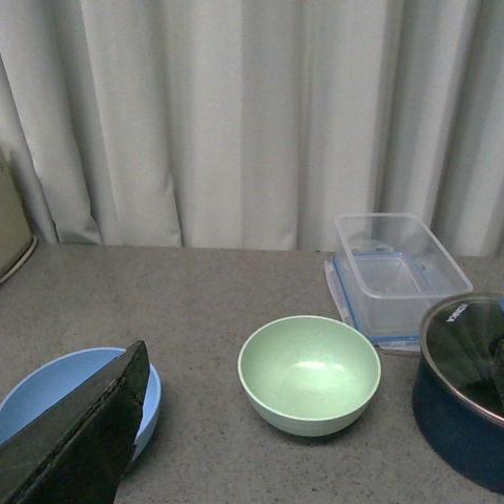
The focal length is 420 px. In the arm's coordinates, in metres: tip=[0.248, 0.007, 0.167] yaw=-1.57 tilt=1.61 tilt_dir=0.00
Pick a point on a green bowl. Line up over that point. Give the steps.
Green bowl: pixel (309, 372)
Spot straight below the gripper: below the image
Error right in the image ≈ 0.020 m
Error up in the image ≈ 0.263 m
Image right, in the arm's axes = (cos(yaw), sin(yaw)) = (cos(-1.57), sin(-1.57)) = (0.001, -1.000)
Image up, in the arm's axes = (-sin(yaw), cos(yaw)) = (1.000, 0.001)
Move = error right × image right + error up × image up = 0.020 × (0.001, -1.000) + 0.263 × (1.000, 0.001) = (0.263, -0.020) m
Target = tip + move = (0.248, 0.007) + (0.263, -0.020) = (0.511, -0.013) m
Length of the move = √(0.263² + (-0.020)²) = 0.264 m
Already lined up (within 0.02 m)? 0.264 ≥ 0.02, so no
